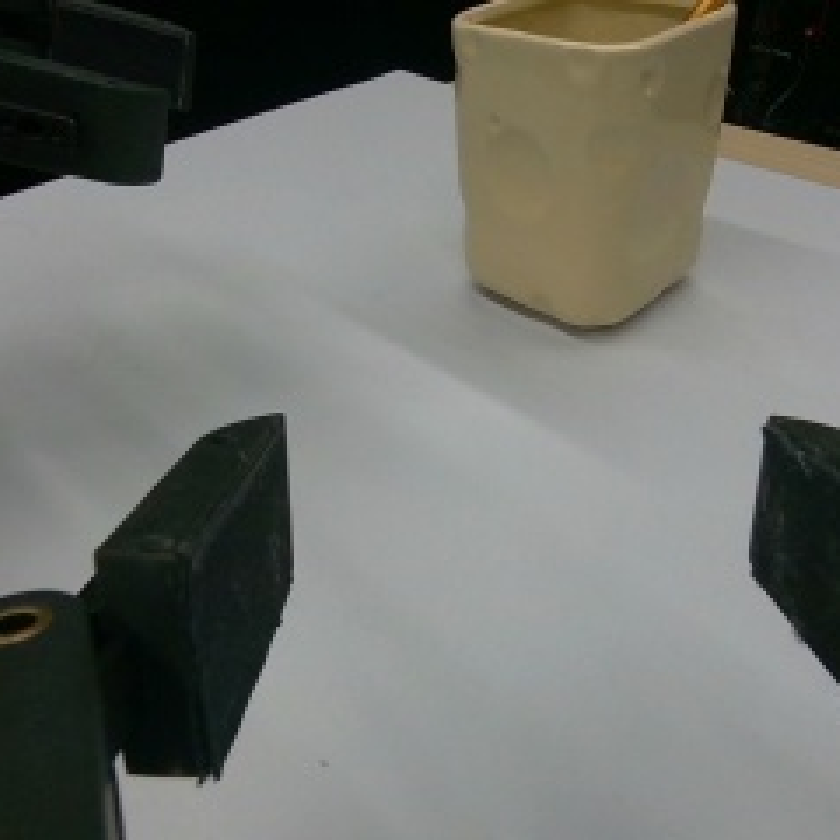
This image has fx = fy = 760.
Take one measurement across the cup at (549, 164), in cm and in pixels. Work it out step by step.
True size ~ 9.4 cm
Edges: (460, 164), (712, 164)
Size in the image = 712 - 460 = 252 px
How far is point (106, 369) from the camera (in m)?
0.304
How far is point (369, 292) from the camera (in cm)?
33.9
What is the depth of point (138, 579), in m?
0.067
